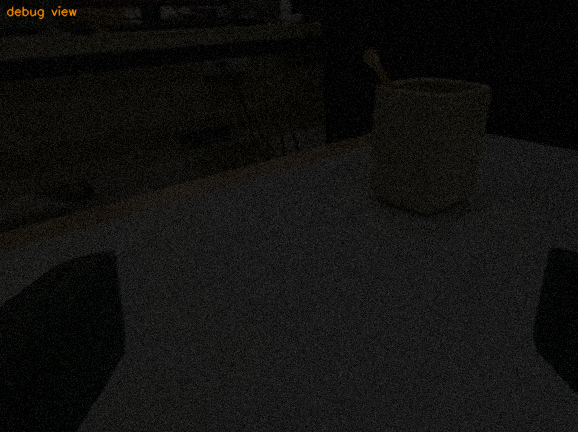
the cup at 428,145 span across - 97 mm
